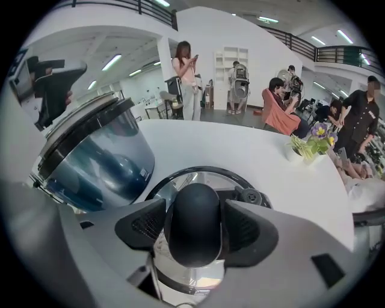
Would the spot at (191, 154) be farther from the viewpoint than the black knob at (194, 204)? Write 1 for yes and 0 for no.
1
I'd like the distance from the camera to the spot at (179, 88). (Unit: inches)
75 in
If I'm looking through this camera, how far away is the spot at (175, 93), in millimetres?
2009 mm
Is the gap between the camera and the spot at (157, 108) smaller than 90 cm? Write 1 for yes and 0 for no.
0
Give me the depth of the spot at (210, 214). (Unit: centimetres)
8 cm
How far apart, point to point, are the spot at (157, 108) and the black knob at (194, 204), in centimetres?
259 cm
